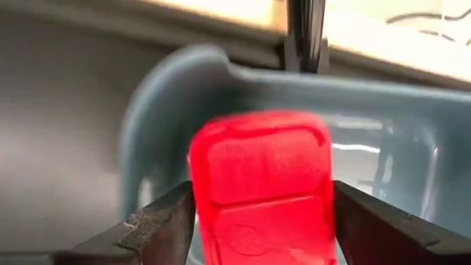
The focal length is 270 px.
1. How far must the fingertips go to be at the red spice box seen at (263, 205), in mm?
I'd put it at 15 mm.
